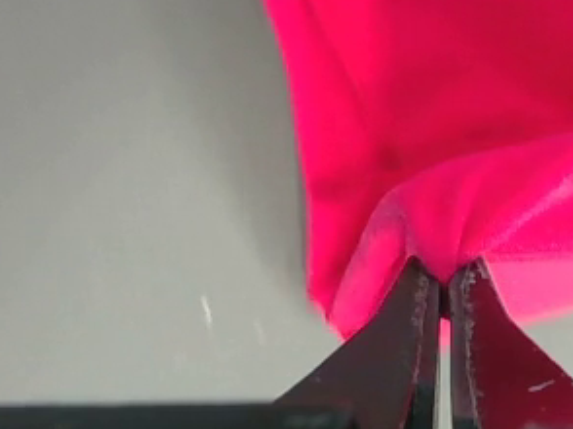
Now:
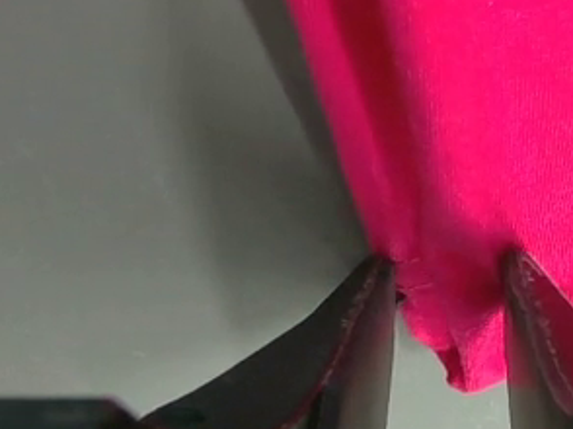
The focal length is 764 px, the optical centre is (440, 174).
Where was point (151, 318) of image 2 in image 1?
[109, 75]
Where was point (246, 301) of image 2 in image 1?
[168, 83]
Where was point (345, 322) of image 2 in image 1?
on the gripper
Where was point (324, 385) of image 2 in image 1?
on the gripper
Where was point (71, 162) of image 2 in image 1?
out of view
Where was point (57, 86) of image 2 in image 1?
out of view
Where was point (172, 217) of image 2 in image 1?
[134, 12]
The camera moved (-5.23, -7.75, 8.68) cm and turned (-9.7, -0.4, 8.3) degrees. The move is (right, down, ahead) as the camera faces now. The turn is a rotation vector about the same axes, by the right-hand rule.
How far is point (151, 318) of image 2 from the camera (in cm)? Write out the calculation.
In image 1: (109, 75)
Lens distortion: small
With the camera's turn undone = (109, 75) rotated by (9.7, 0.4, -8.3) degrees = (84, -9)
Shift in y = -9 − 318 = -327 px
Pixels from centre = -9 − 174 = -183 px
Depth = (focal length × move down − pixels from centre × move ahead) ÷ shift = (764 × (-7.75) − (-183) × 8.68) ÷ (-327) = (-5921 − (-1588.44)) ÷ (-327) = -4332.56 ÷ (-327) = 13.2 cm
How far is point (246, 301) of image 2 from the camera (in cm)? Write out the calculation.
In image 1: (168, 83)
Lens distortion: small
With the camera's turn undone = (168, 83) rotated by (9.7, 0.4, -8.3) degrees = (146, -10)
Shift in y = -10 − 301 = -311 px
Pixels from centre = -10 − 174 = -184 px
Depth = (focal length × move down − pixels from centre × move ahead) ÷ shift = (764 × (-7.75) − (-184) × 8.68) ÷ (-311) = (-5921 − (-1597.12)) ÷ (-311) = -4323.88 ÷ (-311) = 13.9 cm
